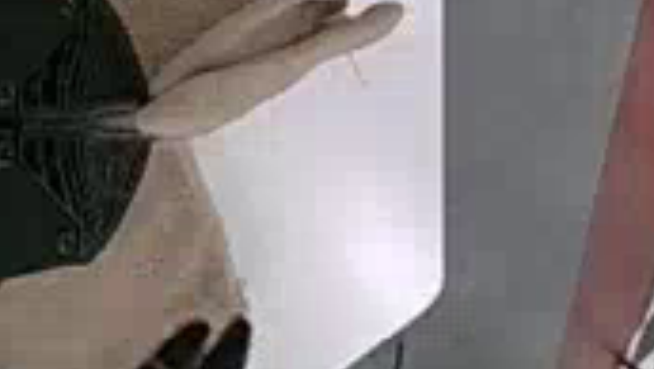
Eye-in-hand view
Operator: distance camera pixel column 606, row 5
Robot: Roughly 2.43 metres from the viewpoint.
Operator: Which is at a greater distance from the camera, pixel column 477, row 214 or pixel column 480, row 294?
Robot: Pixel column 480, row 294 is further away.
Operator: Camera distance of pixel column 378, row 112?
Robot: 0.65 metres or so.
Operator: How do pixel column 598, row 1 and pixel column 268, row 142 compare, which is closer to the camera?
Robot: Going with pixel column 268, row 142.
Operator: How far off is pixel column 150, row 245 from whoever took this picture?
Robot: Depth: 0.58 metres.
